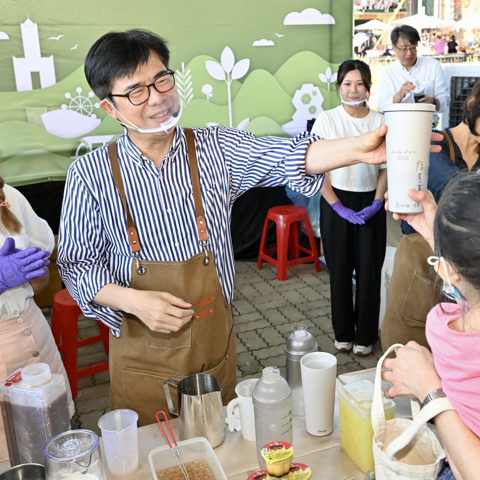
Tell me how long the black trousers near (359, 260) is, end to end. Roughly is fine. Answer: The longest side of the black trousers near (359, 260) is approximately 0.8 meters.
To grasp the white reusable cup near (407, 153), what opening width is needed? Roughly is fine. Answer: The white reusable cup near (407, 153) is roughly 0.1 meters across.
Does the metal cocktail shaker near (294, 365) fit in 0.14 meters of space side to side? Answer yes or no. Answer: yes
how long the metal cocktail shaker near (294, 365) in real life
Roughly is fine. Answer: Along its longest axis, the metal cocktail shaker near (294, 365) measures 0.2 meters.
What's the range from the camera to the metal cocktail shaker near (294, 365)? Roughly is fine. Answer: The range from the camera to the metal cocktail shaker near (294, 365) is 1.8 meters.
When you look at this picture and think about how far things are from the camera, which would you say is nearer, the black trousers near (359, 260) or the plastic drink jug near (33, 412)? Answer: Between the black trousers near (359, 260) and the plastic drink jug near (33, 412), the lens is nearest to the plastic drink jug.
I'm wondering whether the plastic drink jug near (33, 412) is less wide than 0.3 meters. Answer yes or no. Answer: yes
